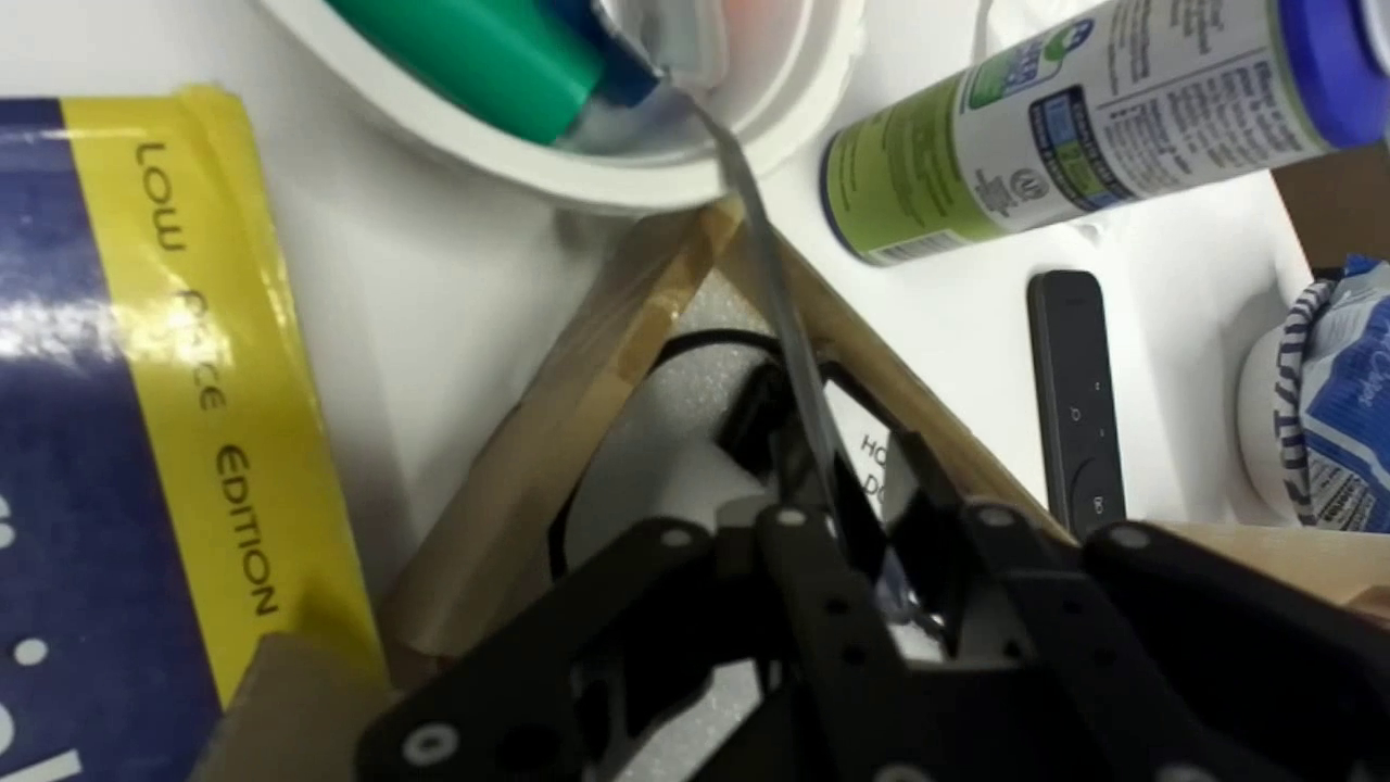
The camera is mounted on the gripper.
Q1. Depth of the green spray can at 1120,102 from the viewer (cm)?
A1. The camera is 18.1 centimeters from the green spray can at 1120,102.

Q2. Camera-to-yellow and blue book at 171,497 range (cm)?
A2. I'd estimate 12.0 centimeters.

